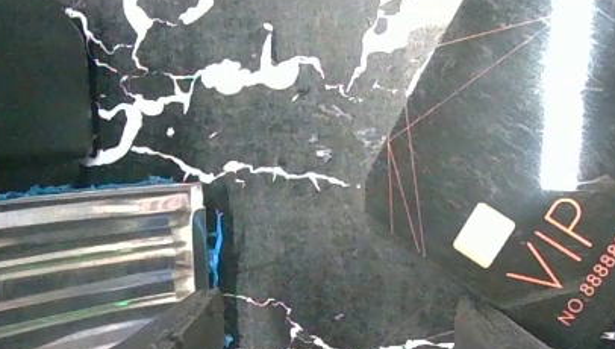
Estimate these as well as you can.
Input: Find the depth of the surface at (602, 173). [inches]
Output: 4.9 inches.
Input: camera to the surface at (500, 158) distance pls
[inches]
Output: 5.2 inches.
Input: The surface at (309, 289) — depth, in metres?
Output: 0.167 metres.
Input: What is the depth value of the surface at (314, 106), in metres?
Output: 0.163 metres.
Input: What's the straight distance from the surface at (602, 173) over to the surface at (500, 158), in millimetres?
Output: 20 millimetres.
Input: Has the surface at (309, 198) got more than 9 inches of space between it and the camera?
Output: No.
